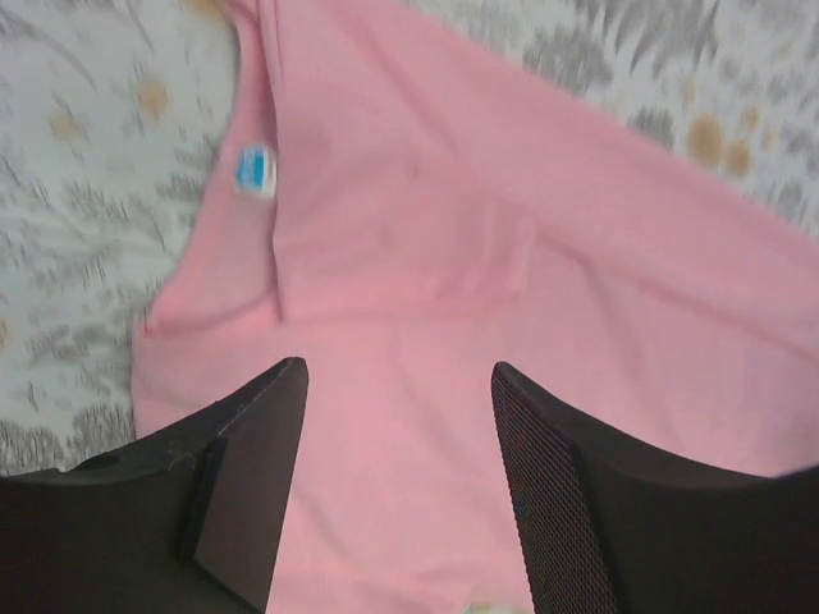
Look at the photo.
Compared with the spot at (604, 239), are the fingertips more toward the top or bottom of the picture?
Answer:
Bottom.
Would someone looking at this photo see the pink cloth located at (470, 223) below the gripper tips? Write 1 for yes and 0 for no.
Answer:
0.
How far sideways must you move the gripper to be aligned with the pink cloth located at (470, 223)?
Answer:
4.5 cm to the right.
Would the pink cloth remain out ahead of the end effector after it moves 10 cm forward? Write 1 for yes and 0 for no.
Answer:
1
